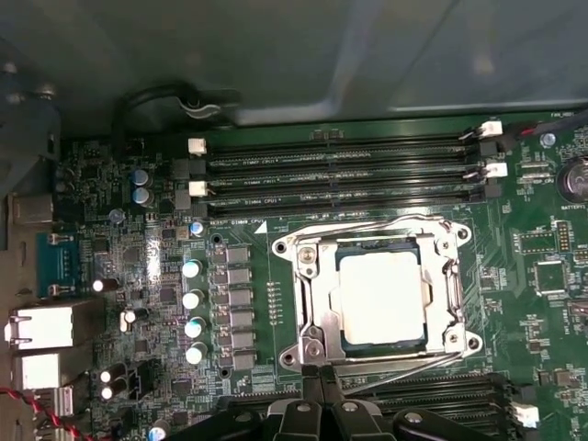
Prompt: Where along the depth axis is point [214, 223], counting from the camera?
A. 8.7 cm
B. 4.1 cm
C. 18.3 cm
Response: C. 18.3 cm

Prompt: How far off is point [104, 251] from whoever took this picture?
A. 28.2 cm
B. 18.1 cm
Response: B. 18.1 cm

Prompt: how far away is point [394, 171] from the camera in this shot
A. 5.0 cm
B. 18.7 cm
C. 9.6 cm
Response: B. 18.7 cm

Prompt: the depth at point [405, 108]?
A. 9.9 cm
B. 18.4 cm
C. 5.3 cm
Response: B. 18.4 cm

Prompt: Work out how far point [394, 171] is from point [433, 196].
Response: 2.4 cm

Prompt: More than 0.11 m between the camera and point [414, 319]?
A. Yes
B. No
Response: A. Yes

